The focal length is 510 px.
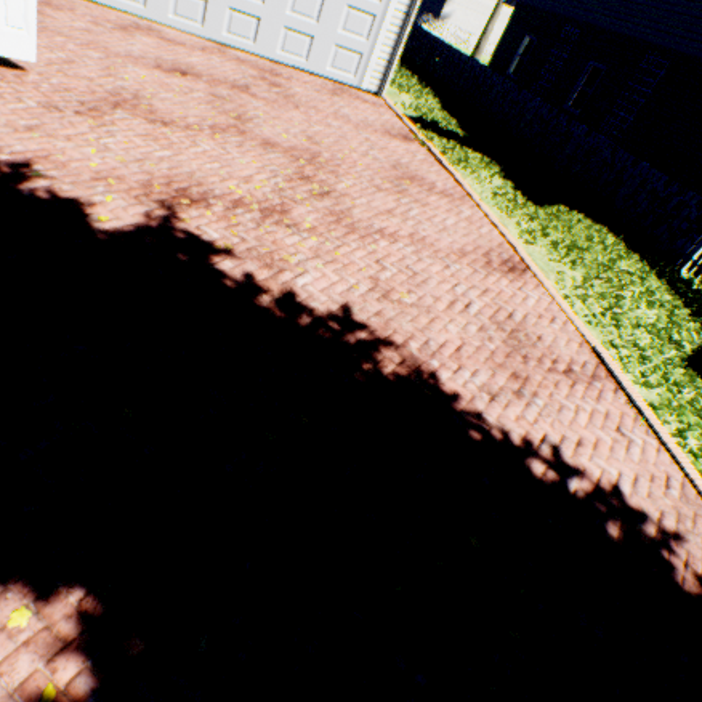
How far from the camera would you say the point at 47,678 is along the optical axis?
2.65 metres

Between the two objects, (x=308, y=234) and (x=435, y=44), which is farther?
(x=435, y=44)

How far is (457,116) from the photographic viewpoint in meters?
16.5

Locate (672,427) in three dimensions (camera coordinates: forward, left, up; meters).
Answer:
(7.21, -4.15, -1.01)

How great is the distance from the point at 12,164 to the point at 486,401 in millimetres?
6188

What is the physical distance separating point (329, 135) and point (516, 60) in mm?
16940

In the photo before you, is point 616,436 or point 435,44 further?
point 435,44

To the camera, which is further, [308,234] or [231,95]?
[231,95]

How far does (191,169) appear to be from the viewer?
7327 millimetres

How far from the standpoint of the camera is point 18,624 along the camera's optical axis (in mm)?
2747

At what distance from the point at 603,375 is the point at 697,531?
88.4 inches

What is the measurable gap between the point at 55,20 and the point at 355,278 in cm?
946

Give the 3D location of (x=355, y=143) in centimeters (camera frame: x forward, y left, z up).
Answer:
(1105, -1, 440)

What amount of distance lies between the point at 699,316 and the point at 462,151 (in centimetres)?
653

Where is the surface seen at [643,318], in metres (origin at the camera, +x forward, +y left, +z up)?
(9.20, -4.81, 0.54)

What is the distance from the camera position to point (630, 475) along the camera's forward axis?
6.02 m

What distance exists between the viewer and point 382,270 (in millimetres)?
7173

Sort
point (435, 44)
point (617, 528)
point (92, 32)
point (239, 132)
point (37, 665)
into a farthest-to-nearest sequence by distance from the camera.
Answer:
point (435, 44) → point (92, 32) → point (239, 132) → point (617, 528) → point (37, 665)

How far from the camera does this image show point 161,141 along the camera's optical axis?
7628 mm

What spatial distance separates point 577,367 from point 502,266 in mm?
2287

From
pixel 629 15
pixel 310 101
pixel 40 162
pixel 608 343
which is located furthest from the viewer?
pixel 629 15

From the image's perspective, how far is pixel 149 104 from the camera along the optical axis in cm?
856

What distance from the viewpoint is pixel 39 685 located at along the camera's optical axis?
262 centimetres
